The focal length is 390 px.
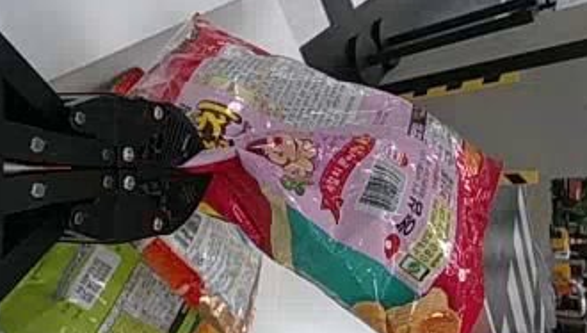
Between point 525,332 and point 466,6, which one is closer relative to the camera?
point 466,6

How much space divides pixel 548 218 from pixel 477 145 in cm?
820.9

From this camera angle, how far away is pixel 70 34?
0.282m

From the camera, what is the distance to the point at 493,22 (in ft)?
5.742

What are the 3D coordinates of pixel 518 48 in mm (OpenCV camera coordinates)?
(1185, -620, 1930)

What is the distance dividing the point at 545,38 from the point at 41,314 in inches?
92.24

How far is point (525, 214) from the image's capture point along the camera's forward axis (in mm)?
6739

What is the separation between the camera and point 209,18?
17.37 inches

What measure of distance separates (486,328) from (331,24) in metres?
3.765

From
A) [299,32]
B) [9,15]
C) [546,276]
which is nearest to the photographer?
[9,15]

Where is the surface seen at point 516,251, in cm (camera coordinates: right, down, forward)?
(352.8, 135.3, 580.2)

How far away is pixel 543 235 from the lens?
8138mm

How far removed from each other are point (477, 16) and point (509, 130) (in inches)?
27.26

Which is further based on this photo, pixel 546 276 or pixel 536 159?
pixel 546 276

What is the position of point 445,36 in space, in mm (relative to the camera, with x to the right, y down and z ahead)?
(774, -662, 1900)

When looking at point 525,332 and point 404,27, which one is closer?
point 404,27

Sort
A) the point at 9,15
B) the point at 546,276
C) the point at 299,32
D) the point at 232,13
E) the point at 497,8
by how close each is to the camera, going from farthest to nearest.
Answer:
1. the point at 546,276
2. the point at 497,8
3. the point at 299,32
4. the point at 232,13
5. the point at 9,15

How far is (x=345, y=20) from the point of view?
2130mm

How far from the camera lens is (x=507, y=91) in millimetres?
1871

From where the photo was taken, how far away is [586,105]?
171.2cm

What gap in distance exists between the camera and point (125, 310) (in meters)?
0.295

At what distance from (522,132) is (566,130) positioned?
0.659ft

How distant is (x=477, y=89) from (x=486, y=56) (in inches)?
8.75
